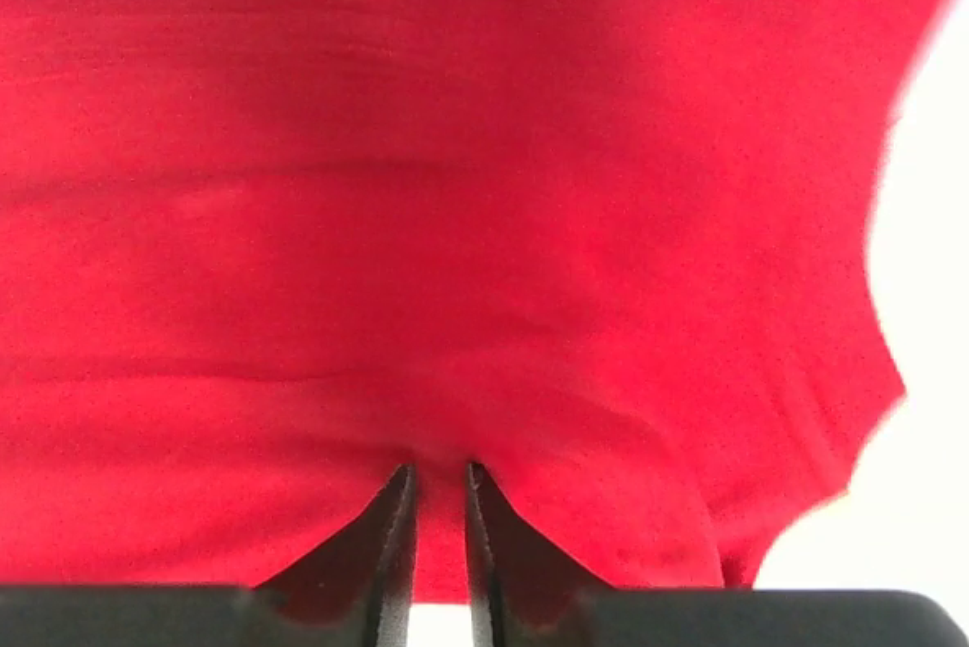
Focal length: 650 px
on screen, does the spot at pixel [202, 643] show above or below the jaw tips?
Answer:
below
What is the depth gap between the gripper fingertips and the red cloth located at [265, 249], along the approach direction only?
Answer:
2.2 centimetres
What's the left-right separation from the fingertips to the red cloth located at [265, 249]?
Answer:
left by 3.4 centimetres
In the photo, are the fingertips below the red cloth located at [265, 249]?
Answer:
yes
